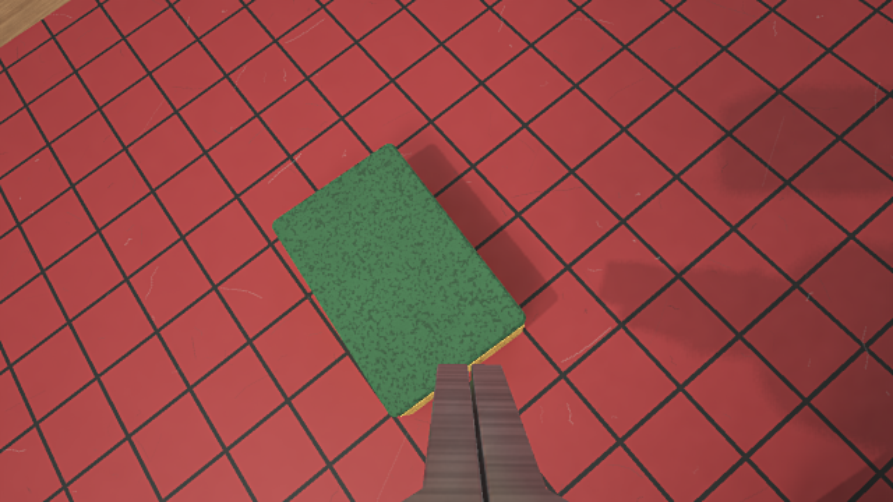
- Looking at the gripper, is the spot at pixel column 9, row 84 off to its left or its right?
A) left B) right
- A
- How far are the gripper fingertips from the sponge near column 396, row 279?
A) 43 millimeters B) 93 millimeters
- B
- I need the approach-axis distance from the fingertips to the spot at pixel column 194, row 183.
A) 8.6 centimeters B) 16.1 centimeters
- B
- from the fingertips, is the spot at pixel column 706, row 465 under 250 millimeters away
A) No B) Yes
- B
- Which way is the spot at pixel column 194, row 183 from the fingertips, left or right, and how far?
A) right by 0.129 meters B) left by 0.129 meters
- B
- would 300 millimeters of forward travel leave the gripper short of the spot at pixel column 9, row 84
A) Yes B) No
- B
